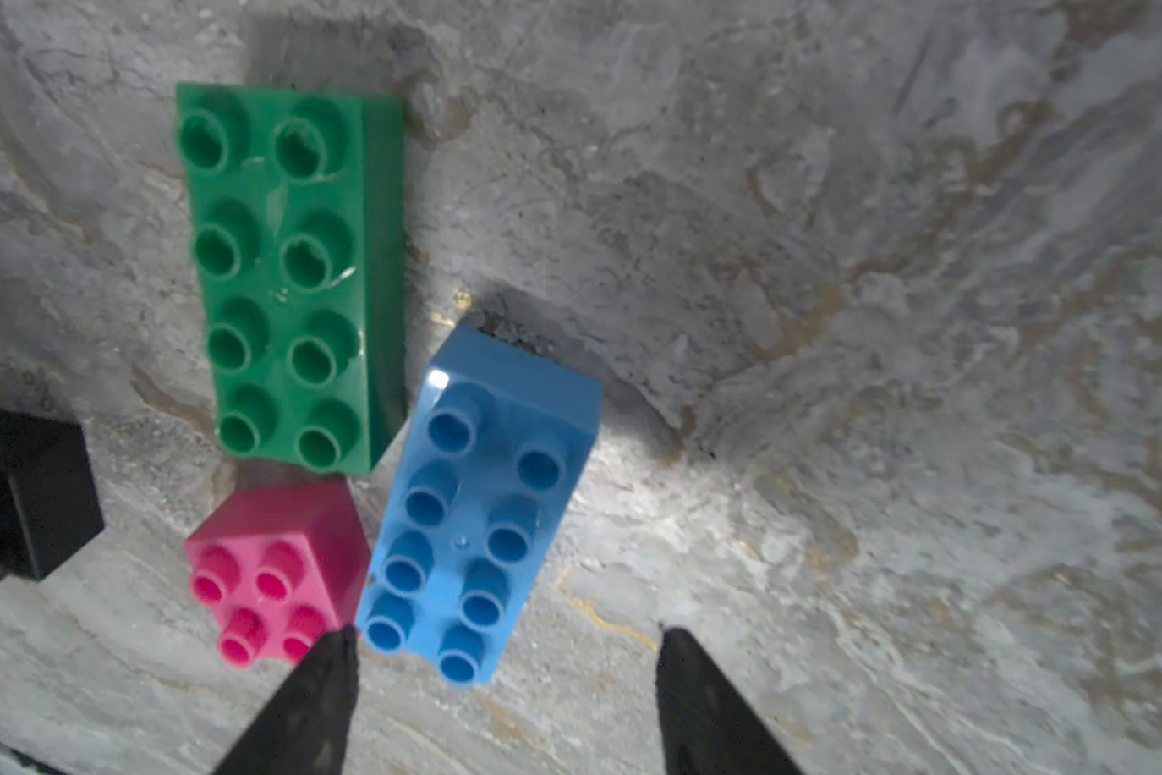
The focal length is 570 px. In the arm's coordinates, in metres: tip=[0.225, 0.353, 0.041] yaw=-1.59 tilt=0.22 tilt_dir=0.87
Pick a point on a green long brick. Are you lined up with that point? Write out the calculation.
Green long brick: pixel (293, 160)
Spot straight below the gripper: (525, 598)
Error right in the picture: about -0.036 m
Error up in the picture: about 0.074 m
Picture right, in the arm's axes = (cos(yaw), sin(yaw)) = (cos(-1.59), sin(-1.59)) = (-0.019, -1.000)
Picture up, in the arm's axes = (-sin(yaw), cos(yaw)) = (1.000, -0.019)
Move = error right * picture right + error up * picture up = -0.036 * (-0.019, -1.000) + 0.074 * (1.000, -0.019) = (0.075, 0.035) m
Goal = tip + move = (0.225, 0.353) + (0.075, 0.035) = (0.300, 0.388) m
Distance to move = sqrt(0.075^2 + 0.035^2) = 0.083 m
Lined up (within 0.02 m)? 0.083 >= 0.02, so no
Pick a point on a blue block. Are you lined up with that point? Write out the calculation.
Blue block: pixel (507, 414)
Spot straight below the gripper: (525, 598)
Error right in the picture: about -0.004 m
Error up in the picture: about 0.036 m
Picture right, in the arm's axes = (cos(yaw), sin(yaw)) = (cos(-1.59), sin(-1.59)) = (-0.019, -1.000)
Picture up, in the arm's axes = (-sin(yaw), cos(yaw)) = (1.000, -0.019)
Move = error right * picture right + error up * picture up = -0.004 * (-0.019, -1.000) + 0.036 * (1.000, -0.019) = (0.036, 0.003) m
Goal = tip + move = (0.225, 0.353) + (0.036, 0.003) = (0.261, 0.356) m
Distance to move = sqrt(0.036^2 + 0.003^2) = 0.036 m
Lined up (within 0.02 m)? 0.036 >= 0.02, so no
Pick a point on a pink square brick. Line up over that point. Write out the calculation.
Pink square brick: pixel (276, 555)
Spot straight below the gripper: (525, 598)
Error right in the picture: about -0.052 m
Error up in the picture: about 0.002 m
Picture right, in the arm's axes = (cos(yaw), sin(yaw)) = (cos(-1.59), sin(-1.59)) = (-0.019, -1.000)
Picture up, in the arm's axes = (-sin(yaw), cos(yaw)) = (1.000, -0.019)
Move = error right * picture right + error up * picture up = -0.052 * (-0.019, -1.000) + 0.002 * (1.000, -0.019) = (0.003, 0.052) m
Goal = tip + move = (0.225, 0.353) + (0.003, 0.052) = (0.228, 0.405) m
Distance to move = sqrt(0.003^2 + 0.052^2) = 0.052 m
Lined up to begin with (within 0.02 m)? 0.052 >= 0.02, so no
